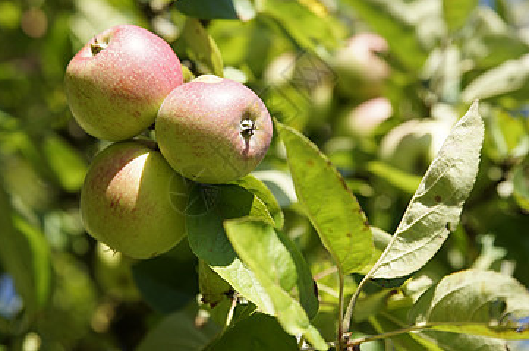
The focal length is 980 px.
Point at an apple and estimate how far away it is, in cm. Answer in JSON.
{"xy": [134, 201], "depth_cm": 51.8}
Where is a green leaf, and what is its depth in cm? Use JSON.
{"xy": [435, 201], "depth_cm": 51.1}
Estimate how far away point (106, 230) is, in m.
0.53
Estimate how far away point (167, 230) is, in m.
0.53
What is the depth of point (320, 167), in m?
0.49
